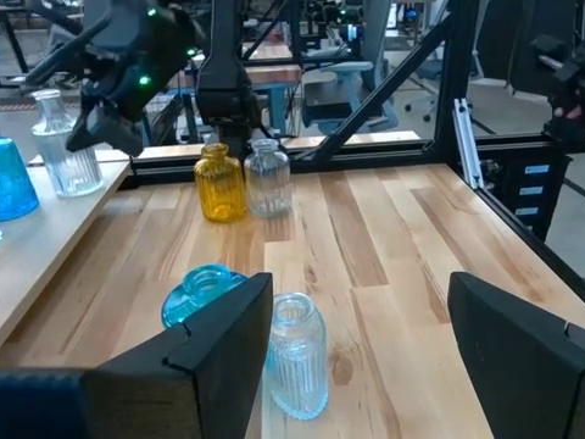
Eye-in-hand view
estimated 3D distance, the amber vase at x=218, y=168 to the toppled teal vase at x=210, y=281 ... 0.26 m
